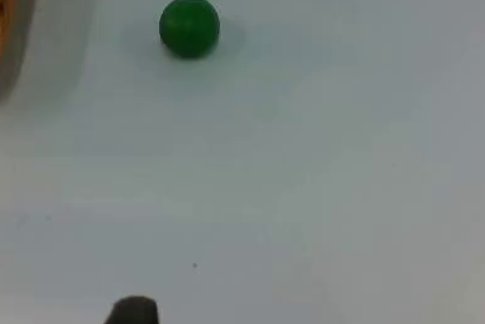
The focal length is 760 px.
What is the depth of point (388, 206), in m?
0.475
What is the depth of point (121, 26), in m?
0.587
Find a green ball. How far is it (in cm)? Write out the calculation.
Pixel: (188, 20)
Edges: (159, 27), (219, 27)
Size in pixels = 219 - 159 = 60 px
True size: about 4.3 cm
Depth = focal length * true size / size in pixels = 760 * 4.3 / 60 = 54.5 cm
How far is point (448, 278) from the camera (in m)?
0.442
